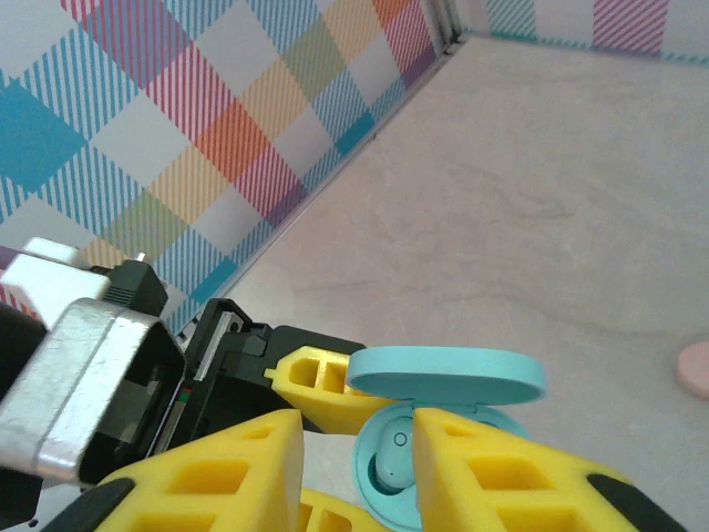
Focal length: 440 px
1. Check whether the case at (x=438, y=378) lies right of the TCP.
yes
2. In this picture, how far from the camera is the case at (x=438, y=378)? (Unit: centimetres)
about 12.2cm
